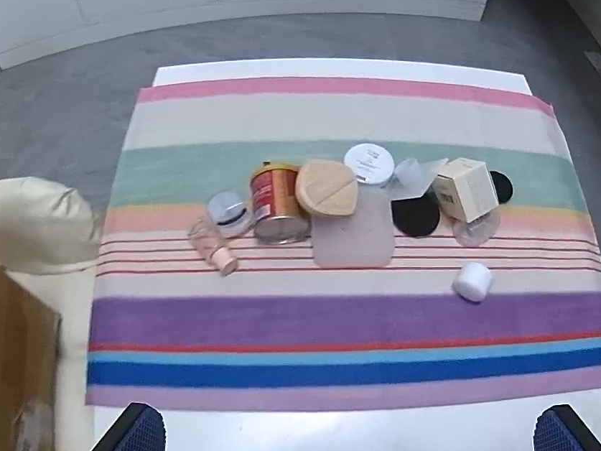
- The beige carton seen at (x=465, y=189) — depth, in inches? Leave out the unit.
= 17.3
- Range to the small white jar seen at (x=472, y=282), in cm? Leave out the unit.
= 44.4
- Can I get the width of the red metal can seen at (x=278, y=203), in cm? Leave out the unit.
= 4.6
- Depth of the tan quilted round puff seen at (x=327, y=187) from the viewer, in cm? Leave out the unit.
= 43.7
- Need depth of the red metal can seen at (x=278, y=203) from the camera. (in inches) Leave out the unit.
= 16.8
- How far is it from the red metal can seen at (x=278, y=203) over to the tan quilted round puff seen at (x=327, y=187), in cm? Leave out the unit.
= 5.2
